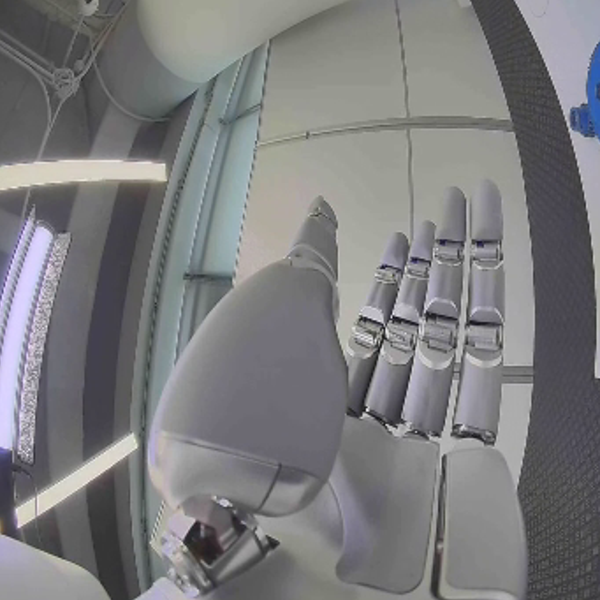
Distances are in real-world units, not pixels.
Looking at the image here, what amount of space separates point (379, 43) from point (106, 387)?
2737 millimetres

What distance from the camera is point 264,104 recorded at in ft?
4.528

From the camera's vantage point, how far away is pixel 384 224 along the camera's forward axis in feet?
3.234

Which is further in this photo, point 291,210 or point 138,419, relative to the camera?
point 138,419

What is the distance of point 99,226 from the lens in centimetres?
147.1

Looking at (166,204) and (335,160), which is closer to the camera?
(335,160)

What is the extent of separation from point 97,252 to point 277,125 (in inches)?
61.51

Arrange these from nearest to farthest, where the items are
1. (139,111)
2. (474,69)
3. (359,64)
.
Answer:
(474,69) < (359,64) < (139,111)

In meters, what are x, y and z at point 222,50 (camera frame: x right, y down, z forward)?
(-0.531, -1.292, 1.193)

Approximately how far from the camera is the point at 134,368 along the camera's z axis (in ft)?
5.102

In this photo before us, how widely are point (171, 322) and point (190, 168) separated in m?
1.018

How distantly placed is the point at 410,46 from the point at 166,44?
4.807 feet

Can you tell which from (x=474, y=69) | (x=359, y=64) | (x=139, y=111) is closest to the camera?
(x=474, y=69)

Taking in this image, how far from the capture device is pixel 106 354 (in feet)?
5.128

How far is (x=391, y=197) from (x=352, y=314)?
0.450 metres

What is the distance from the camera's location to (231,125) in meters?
1.816

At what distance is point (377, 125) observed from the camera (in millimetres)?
1022

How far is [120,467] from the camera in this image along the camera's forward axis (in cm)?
163.6

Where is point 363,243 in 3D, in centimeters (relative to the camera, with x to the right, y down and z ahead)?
(28.0, -19.9, 102.7)

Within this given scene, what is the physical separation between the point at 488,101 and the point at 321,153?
89.0 centimetres

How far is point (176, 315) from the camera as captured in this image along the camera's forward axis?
188.4 centimetres

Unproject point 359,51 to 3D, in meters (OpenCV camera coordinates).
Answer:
(0.336, -1.162, 1.081)

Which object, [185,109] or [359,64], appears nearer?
[359,64]
